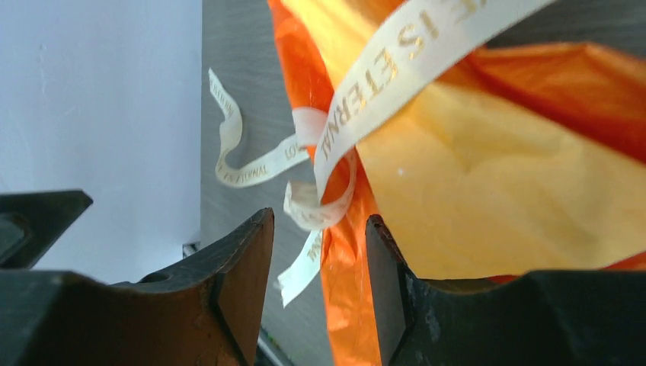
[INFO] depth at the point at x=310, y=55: 211 mm
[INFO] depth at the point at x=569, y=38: 132 mm
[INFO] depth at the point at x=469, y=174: 100 mm
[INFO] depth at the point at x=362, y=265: 184 mm
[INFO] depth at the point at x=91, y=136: 451 mm
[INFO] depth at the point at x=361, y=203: 182 mm
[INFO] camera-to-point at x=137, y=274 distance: 544 mm
